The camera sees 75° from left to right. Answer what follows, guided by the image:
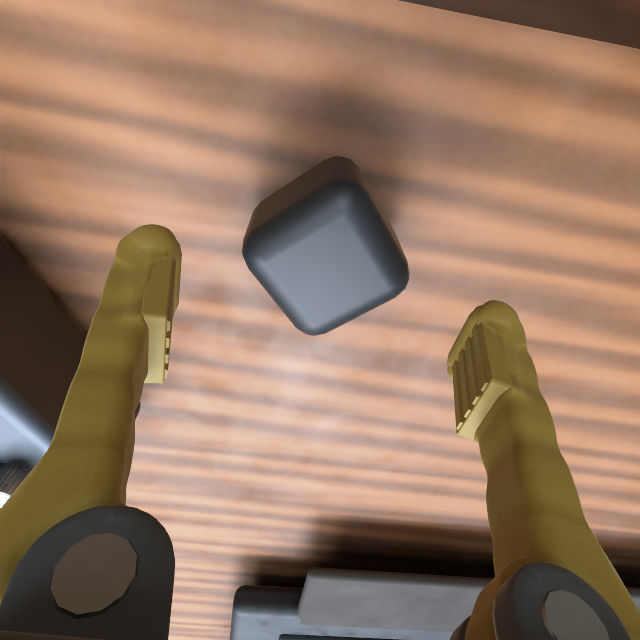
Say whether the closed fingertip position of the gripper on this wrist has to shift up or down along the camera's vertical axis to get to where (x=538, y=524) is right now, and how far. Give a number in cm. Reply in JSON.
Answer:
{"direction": "down", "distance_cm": 4.2}

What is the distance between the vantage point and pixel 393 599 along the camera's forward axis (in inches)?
12.15

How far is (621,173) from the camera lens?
17.6 centimetres

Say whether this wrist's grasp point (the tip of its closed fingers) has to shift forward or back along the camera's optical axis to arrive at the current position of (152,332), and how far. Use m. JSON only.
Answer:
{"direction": "back", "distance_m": 0.040}

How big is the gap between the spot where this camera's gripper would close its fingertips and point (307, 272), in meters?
0.015

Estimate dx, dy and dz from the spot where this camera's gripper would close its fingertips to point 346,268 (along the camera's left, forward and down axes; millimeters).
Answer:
(-7, 7, -12)

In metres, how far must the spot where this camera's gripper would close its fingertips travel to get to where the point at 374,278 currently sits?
0.021

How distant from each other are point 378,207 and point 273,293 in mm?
48

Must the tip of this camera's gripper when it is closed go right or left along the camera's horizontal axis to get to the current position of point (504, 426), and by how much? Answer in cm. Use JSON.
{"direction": "right", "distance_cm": 4.2}

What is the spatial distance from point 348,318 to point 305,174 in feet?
0.190

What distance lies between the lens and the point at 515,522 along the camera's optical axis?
0.081m

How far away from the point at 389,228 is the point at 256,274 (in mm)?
50

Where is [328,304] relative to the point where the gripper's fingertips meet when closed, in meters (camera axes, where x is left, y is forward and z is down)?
(-0.001, 0.015, 0.000)

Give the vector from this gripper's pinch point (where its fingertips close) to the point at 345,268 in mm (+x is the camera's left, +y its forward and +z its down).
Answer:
(-7, 7, -12)

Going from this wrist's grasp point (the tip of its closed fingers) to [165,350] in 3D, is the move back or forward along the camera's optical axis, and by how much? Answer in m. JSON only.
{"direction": "back", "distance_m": 0.036}

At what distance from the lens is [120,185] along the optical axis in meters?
0.175

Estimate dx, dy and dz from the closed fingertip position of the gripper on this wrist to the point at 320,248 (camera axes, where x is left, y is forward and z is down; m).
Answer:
(0.002, 0.003, -0.018)

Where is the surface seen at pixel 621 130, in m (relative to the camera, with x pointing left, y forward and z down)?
(-0.120, 0.166, -0.075)

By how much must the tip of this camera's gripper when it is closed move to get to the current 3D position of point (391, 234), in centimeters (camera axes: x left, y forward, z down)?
(-2.3, 1.0, -2.4)
